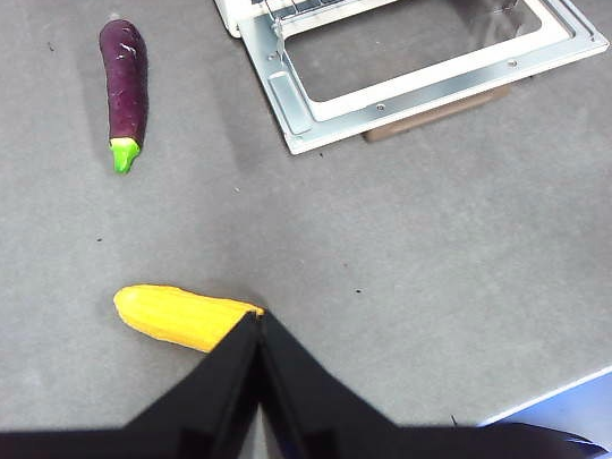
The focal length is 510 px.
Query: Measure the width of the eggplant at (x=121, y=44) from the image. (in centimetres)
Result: 3.8 centimetres
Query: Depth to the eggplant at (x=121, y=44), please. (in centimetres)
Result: 51.5 centimetres
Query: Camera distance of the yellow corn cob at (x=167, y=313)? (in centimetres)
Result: 39.4 centimetres
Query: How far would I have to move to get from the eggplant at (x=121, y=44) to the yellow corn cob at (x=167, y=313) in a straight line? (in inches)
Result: 11.1 inches
